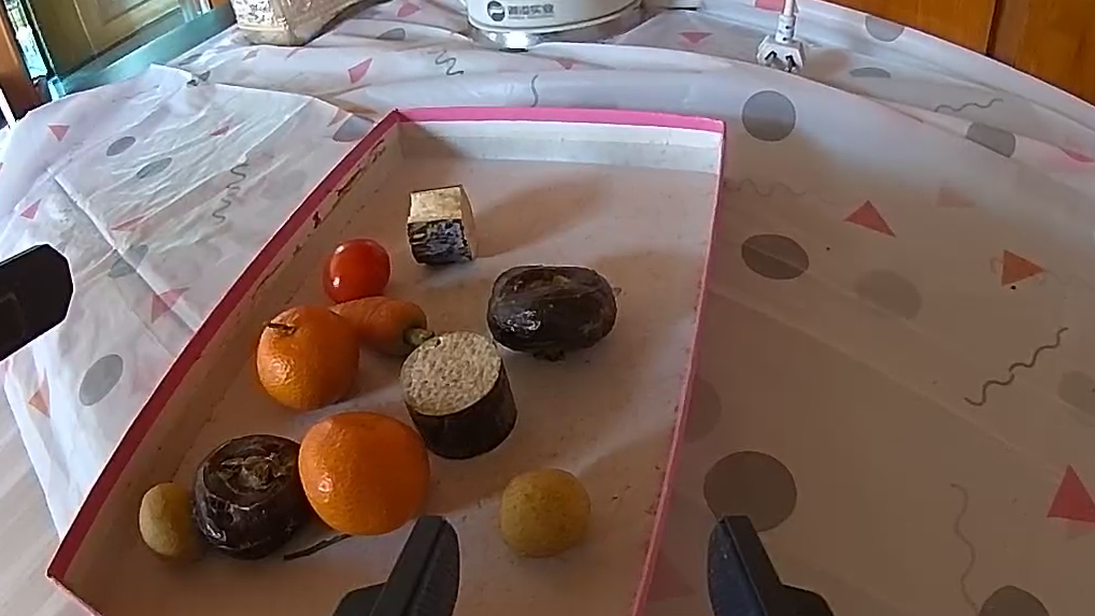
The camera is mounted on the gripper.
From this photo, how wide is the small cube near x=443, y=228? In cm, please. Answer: I'd put it at 2.8cm.
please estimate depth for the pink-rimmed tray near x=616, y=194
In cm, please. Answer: It's about 32.1cm away.
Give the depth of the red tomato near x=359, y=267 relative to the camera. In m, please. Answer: Estimated at 0.267m.
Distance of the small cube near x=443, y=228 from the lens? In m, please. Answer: Somewhere near 0.271m.
